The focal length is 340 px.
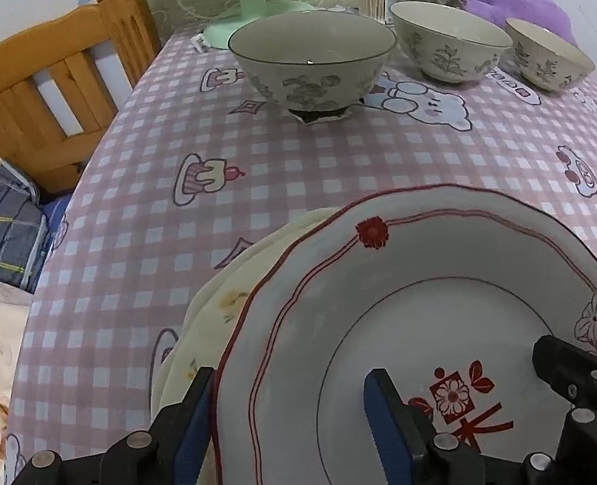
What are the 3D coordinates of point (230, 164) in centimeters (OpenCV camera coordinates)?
(-5.0, -6.0, 24.8)

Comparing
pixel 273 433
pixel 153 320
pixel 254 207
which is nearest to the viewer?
pixel 273 433

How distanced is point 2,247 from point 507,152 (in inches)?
34.01

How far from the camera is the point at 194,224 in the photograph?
21.7 cm

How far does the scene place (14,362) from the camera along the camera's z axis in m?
0.36

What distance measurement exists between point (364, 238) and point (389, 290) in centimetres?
2.4

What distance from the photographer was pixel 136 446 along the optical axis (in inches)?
2.59

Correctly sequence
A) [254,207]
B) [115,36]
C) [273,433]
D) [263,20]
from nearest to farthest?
[273,433]
[254,207]
[263,20]
[115,36]

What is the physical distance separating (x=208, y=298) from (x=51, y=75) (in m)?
0.67

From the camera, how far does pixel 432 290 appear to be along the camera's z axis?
13.2 centimetres

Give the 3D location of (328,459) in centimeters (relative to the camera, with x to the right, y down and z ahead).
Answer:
(1.1, 7.9, 10.6)

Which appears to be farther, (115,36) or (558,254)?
(115,36)

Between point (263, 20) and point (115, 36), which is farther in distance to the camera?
point (115, 36)

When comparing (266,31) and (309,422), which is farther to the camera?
(266,31)

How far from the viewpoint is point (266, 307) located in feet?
0.37

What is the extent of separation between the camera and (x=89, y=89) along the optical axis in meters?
0.54

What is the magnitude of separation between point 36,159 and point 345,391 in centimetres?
90.1

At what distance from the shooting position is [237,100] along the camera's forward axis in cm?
29.9

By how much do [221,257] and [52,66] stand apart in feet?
2.06

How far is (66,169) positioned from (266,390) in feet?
2.82

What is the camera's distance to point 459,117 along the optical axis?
273 millimetres

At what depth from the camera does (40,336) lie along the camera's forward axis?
176mm

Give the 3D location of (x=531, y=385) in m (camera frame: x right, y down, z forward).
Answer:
(0.102, 0.058, 0.112)
